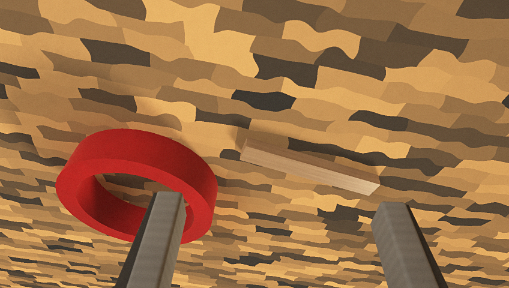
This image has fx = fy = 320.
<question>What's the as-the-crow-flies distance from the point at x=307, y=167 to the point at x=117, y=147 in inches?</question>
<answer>4.3 inches</answer>
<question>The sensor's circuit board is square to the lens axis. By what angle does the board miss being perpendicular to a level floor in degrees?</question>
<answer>44 deg</answer>
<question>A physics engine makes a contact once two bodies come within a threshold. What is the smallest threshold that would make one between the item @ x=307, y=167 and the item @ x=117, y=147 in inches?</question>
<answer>1.1 inches</answer>
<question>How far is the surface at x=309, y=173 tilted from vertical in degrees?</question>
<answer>90 deg</answer>
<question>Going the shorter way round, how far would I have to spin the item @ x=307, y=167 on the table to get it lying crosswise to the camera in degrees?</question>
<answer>18 deg</answer>
